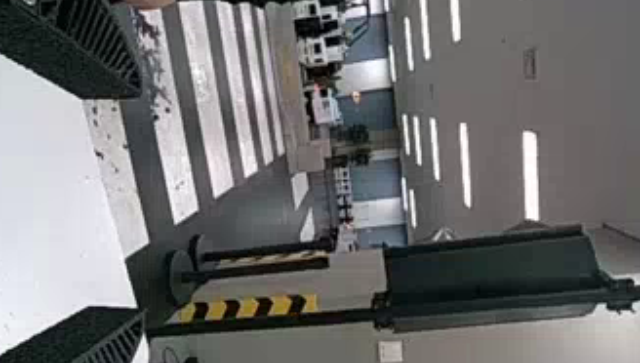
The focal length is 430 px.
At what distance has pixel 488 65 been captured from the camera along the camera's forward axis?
509.7 centimetres

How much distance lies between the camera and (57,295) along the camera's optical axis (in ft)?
1.606

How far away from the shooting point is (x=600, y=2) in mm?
2787

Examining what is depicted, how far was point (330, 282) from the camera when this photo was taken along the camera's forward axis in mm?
2563

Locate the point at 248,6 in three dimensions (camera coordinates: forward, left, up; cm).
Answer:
(533.3, 89.8, 217.7)

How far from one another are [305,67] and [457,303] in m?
9.157

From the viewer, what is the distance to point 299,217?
7.451 meters

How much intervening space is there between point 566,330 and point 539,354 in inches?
7.51

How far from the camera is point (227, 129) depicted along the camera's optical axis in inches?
150.26

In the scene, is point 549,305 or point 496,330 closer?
point 549,305

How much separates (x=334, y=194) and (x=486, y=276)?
574.69 inches

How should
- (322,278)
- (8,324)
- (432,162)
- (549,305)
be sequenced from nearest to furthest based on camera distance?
(8,324)
(549,305)
(322,278)
(432,162)

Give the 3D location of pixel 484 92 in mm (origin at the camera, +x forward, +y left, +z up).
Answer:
(5376, -2019, 1090)

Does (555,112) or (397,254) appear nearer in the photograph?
(397,254)

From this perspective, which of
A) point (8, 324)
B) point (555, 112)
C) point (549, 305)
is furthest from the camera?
point (555, 112)

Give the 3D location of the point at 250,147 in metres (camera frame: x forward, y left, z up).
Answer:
(4.585, 0.757, 0.367)

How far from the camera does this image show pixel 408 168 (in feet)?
45.962

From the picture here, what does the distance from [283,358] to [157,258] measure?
0.929 metres

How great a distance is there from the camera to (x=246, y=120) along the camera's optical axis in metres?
4.545

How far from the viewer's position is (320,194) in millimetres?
11521

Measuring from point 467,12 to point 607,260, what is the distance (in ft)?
14.042

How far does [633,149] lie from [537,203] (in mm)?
1507

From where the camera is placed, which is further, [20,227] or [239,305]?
[239,305]
